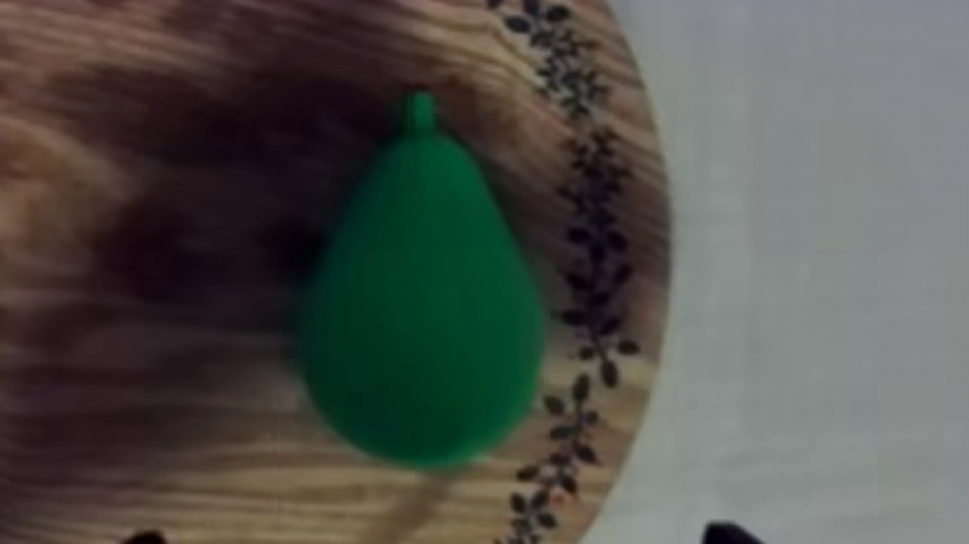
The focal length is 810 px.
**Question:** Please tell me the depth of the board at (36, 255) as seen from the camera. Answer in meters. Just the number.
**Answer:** 0.196

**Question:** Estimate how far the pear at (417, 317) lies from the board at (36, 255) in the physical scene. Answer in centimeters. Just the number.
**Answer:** 10.9

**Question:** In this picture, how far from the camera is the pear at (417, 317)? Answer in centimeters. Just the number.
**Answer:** 17.9

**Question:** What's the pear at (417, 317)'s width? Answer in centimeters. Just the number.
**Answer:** 5.6

